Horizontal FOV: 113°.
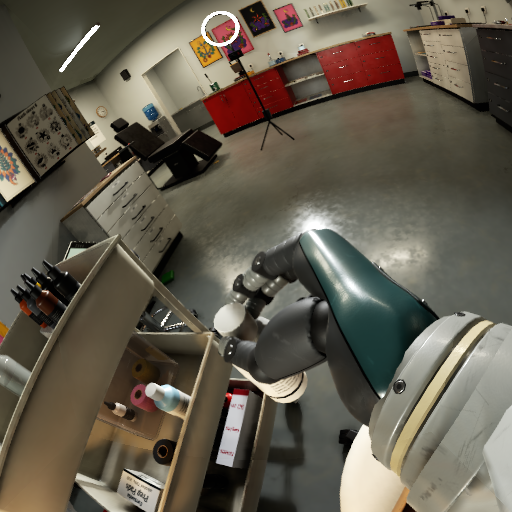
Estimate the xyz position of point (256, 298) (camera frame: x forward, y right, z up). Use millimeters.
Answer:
(199, 0, -33)

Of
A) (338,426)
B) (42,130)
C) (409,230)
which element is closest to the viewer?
(338,426)

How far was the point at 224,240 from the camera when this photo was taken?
68.67 inches

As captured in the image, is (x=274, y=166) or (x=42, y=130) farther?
(x=274, y=166)

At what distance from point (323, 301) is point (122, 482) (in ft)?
1.803

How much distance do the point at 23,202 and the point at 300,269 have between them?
1.895 meters

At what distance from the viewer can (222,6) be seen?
9.807ft

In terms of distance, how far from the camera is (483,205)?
93.5 centimetres

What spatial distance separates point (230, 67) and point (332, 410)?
16.757 ft

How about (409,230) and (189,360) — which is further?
(409,230)

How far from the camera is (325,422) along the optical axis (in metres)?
0.687

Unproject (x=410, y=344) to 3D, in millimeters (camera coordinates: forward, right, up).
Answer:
(64, 45, -26)

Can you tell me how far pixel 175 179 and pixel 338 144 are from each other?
7.799 feet

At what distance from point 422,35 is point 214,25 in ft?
11.195

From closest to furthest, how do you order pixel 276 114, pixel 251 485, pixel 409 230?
1. pixel 251 485
2. pixel 409 230
3. pixel 276 114

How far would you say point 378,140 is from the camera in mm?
1857

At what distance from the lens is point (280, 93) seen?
3.580 m

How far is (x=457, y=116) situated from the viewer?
1628 mm

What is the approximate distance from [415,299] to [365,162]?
1.901 m

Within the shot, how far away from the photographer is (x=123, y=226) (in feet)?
4.968

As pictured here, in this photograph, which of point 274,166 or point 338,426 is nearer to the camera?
point 338,426

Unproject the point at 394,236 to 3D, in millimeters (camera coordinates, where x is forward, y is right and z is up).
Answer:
(1102, 652, 92)

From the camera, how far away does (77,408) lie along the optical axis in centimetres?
20.8
